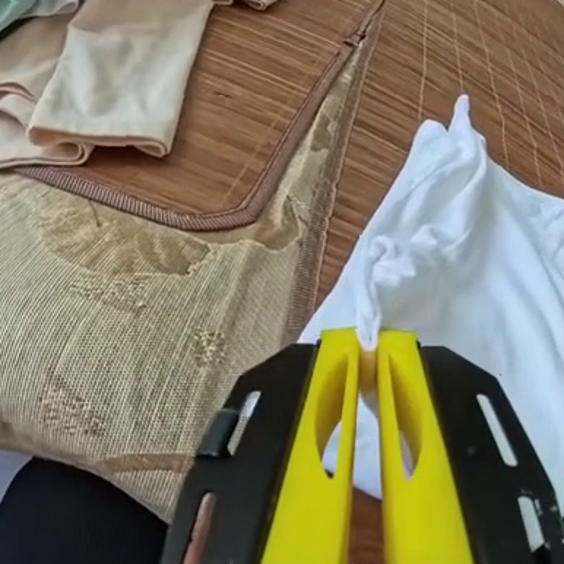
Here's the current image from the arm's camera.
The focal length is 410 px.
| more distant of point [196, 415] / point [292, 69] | point [292, 69] |
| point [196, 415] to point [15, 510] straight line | 14.2 cm |
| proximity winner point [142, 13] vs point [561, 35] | point [142, 13] |
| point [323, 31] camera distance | 51.6 cm |
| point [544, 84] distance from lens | 73.2 cm |
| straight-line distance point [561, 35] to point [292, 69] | 127.6 cm |
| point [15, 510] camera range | 20.6 cm |
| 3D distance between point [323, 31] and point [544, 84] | 55.3 cm |
